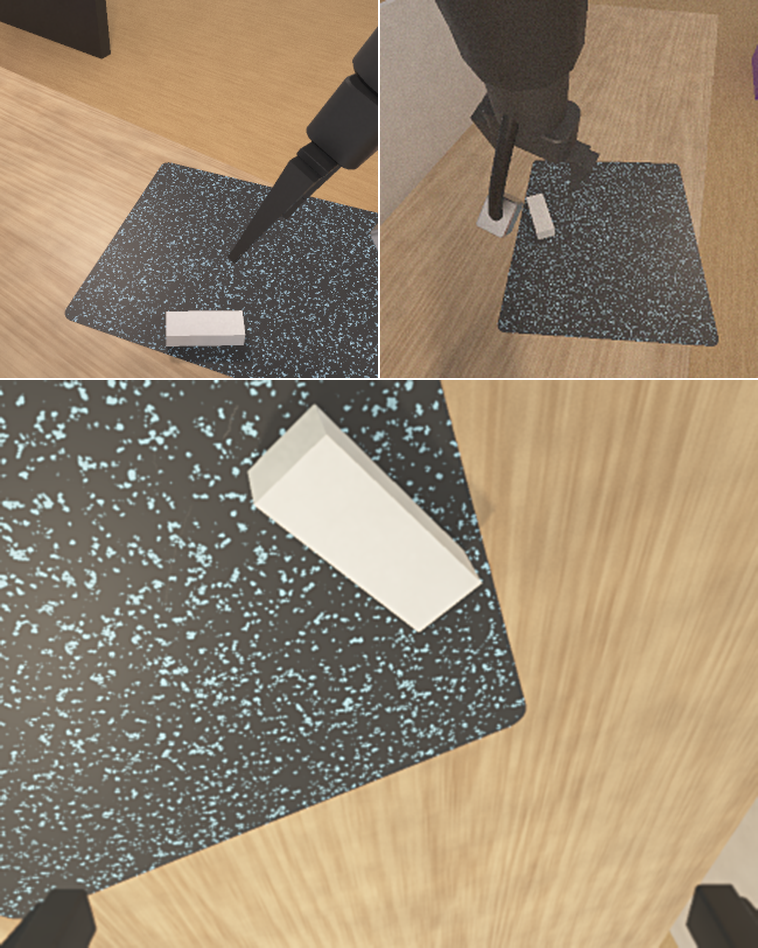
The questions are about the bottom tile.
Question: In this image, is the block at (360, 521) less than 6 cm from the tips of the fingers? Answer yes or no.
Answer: no

